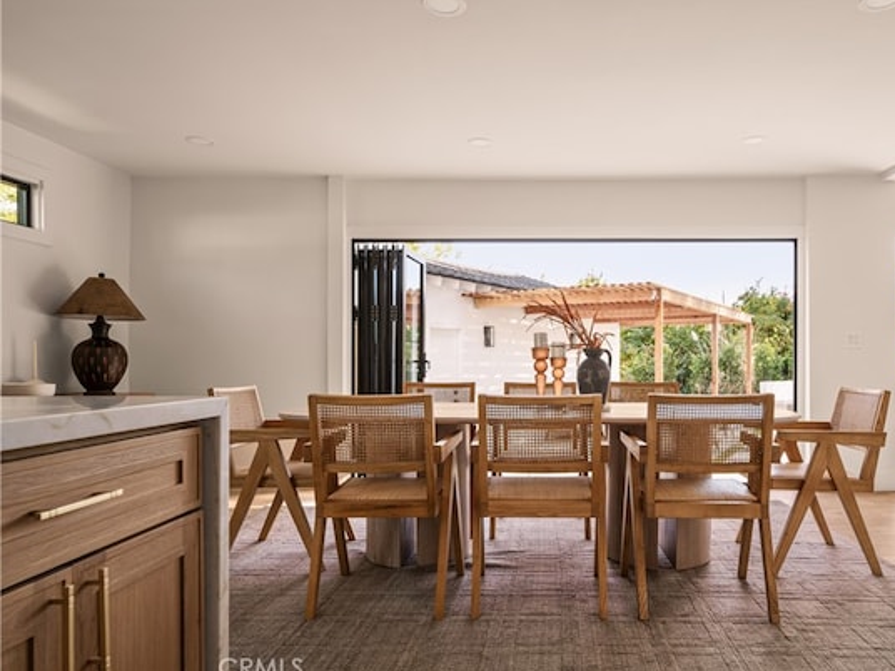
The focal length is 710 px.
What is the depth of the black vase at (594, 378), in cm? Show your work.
Edge pixels: (607, 349), (603, 402)
Actual size ≈ 25.5 cm
Size in the image = √((607 - 603)² + (402 - 349)²) = 53 px
Depth = focal length · actual size / size in the image = 710 · 25.5 / 53 = 341.6 cm
